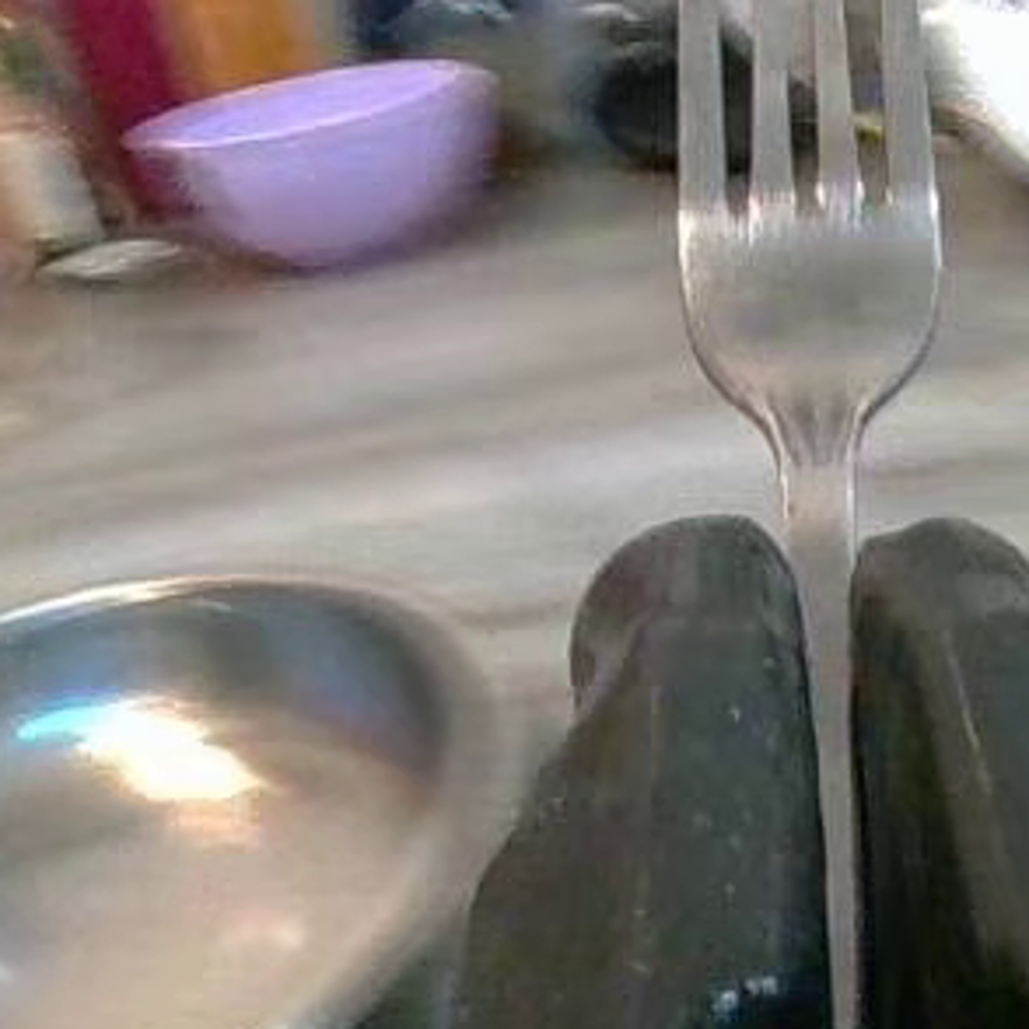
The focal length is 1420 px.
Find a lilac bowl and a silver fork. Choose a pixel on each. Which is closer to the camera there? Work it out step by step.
Lilac bowl: pixel (323, 169), depth ~ 54.6 cm
Silver fork: pixel (813, 295), depth ~ 12.1 cm
Compare the depths: 12.1 < 54.6
Closer to the camera: silver fork
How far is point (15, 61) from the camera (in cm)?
64.4
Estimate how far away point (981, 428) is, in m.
0.348
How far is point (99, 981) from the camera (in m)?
0.211
